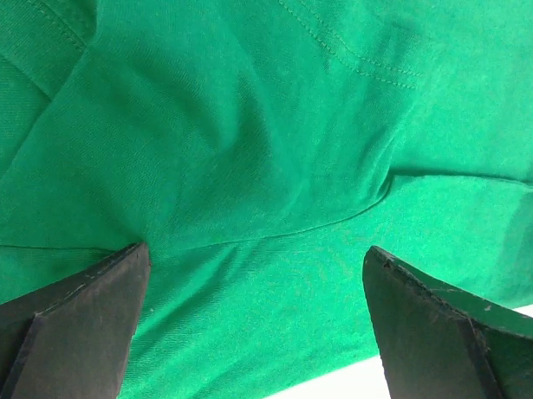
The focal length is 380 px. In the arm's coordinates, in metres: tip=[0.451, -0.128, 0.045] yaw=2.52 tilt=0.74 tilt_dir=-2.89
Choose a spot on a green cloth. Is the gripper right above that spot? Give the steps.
Green cloth: pixel (266, 134)
Spot straight below the gripper: (227, 238)
Gap right in the picture: about 0.017 m
Gap up in the picture: about 0.045 m
Picture right, in the arm's axes = (cos(yaw), sin(yaw)) = (cos(2.52), sin(2.52)) = (-0.813, 0.582)
Picture up, in the arm's axes = (-sin(yaw), cos(yaw)) = (-0.582, -0.813)
Move = gap right * picture right + gap up * picture up = 0.017 * (-0.813, 0.582) + 0.045 * (-0.582, -0.813) = (-0.040, -0.027) m
Target = tip + move = (0.451, -0.128) + (-0.040, -0.027) = (0.411, -0.155) m
Distance to move = sqrt((-0.040)^2 + (-0.027)^2) = 0.048 m
Lined up (within 0.02 m)? 0.048 >= 0.02, so no
